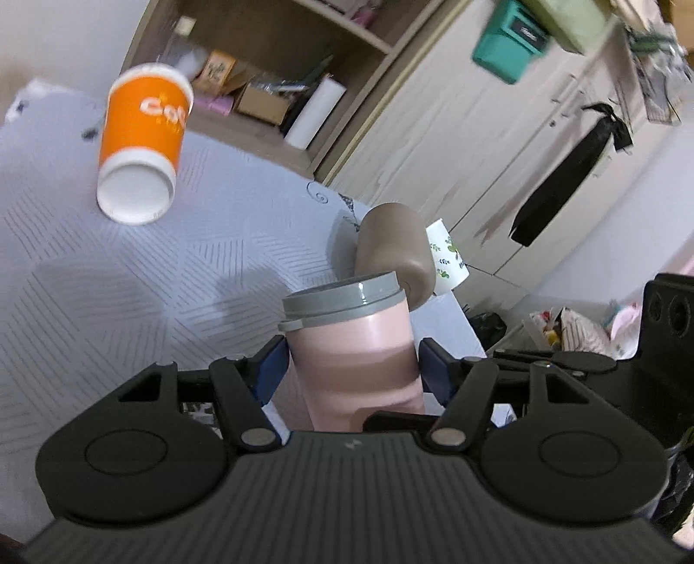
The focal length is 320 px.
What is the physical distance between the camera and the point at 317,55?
2.478 ft

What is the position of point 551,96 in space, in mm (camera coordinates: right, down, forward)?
(500, -428, 615)

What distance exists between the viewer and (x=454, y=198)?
2.630ft

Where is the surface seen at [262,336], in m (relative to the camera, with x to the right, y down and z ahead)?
(-0.060, 0.047, 0.210)

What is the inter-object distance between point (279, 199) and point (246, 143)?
34.5 centimetres

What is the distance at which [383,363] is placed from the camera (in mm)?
126

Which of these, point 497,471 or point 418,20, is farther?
point 418,20

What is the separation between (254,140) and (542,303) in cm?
133.4

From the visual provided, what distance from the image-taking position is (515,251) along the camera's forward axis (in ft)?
3.504

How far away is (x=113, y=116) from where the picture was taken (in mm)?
181

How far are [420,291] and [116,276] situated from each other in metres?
0.242

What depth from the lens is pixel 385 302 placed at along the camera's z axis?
128mm

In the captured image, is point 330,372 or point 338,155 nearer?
point 330,372

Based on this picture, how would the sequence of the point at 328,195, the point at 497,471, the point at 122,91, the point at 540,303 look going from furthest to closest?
the point at 540,303 → the point at 328,195 → the point at 122,91 → the point at 497,471

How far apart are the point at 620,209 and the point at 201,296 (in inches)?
61.27

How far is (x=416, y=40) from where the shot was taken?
1.751ft

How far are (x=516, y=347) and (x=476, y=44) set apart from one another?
37.91 inches

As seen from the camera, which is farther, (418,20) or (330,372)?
(418,20)

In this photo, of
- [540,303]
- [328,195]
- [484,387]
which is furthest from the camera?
[540,303]

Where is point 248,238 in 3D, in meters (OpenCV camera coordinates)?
(-0.089, -0.025, 0.271)

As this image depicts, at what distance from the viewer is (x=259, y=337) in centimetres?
20.7

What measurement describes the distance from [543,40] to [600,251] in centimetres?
101.3

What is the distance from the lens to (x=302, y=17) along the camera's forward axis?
66.4 centimetres
